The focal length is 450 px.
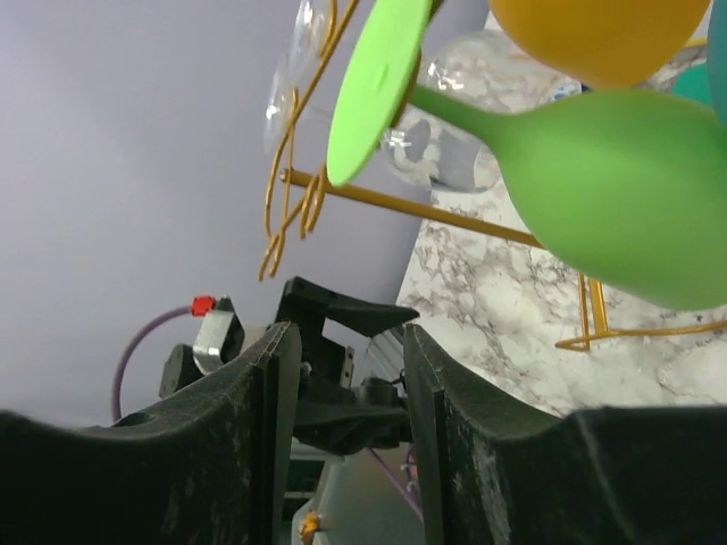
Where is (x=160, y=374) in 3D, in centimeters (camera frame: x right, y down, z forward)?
(-37.2, 17.8, 79.8)

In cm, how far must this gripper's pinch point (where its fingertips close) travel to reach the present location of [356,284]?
72.1

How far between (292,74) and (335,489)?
0.89 m

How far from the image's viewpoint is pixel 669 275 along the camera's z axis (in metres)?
0.15

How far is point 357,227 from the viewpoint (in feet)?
2.74

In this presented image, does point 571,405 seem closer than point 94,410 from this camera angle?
Yes

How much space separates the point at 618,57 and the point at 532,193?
132 mm

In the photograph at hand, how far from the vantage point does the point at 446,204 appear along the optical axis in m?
0.75

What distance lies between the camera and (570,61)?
0.23 m

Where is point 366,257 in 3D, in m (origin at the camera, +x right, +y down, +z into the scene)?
(-0.001, -0.036, 0.859)

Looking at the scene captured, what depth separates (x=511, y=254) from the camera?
1.893ft

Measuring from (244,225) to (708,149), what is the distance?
71.1 centimetres

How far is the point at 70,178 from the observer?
0.67m

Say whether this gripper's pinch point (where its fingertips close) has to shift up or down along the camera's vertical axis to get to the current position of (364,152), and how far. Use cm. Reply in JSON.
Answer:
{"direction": "up", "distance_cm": 5.6}

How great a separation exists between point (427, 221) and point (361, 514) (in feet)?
1.81

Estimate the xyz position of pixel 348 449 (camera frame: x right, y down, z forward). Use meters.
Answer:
(-0.016, 0.149, 0.381)

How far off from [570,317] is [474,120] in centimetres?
38.2

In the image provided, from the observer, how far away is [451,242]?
2.358 feet

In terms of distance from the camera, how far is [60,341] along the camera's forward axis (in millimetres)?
736

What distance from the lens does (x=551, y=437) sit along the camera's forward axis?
0.121 feet

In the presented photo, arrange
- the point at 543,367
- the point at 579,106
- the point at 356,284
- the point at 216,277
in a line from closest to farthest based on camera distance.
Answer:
the point at 579,106 → the point at 543,367 → the point at 216,277 → the point at 356,284

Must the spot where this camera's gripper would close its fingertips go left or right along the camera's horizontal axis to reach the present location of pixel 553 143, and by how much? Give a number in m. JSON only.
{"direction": "right", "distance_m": 0.068}

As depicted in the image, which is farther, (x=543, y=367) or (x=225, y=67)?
(x=225, y=67)

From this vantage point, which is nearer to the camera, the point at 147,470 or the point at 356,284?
the point at 147,470

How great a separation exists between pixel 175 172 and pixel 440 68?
0.56 m

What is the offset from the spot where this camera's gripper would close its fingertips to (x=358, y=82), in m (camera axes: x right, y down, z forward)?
(0.003, -0.089, 0.011)

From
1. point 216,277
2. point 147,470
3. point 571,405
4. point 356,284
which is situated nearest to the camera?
point 147,470
